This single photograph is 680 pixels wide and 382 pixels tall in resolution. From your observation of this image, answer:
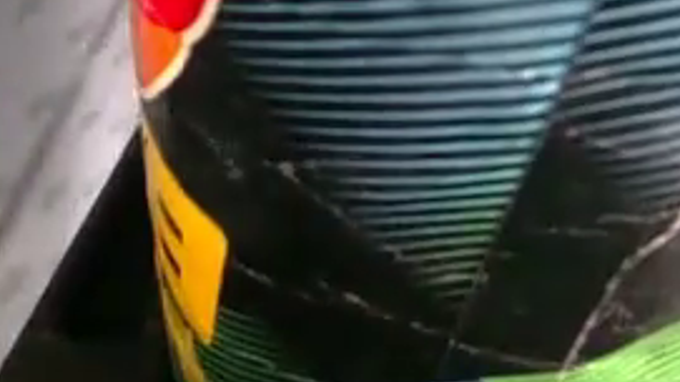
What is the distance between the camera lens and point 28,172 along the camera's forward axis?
0.155 metres

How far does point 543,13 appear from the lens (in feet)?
0.136

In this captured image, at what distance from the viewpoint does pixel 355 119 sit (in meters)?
0.047

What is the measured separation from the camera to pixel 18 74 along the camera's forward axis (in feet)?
0.453

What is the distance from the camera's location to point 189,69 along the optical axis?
0.161 feet

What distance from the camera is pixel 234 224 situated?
0.055m

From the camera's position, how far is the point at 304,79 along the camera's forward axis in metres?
0.046

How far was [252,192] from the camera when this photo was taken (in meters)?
0.052

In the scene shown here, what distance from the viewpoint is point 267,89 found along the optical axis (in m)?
0.047
